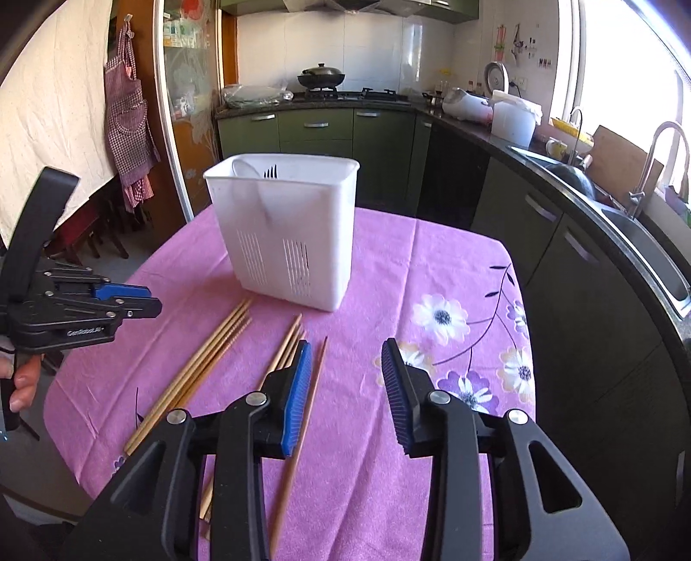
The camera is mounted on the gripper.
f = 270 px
Between the point at 418,111 and the point at 539,224, which is at greater depth? Reply in plain English.
The point at 418,111 is further away.

How far does the point at 337,357 sit from the point at 253,91? Roughly is fine. Reply in plain English.
About 70 inches apart.

Tell me how far it is between the point at 473,137 and the point at 278,286. Roughly is fine. Reply in plain English.
Roughly 38 inches in a straight line.

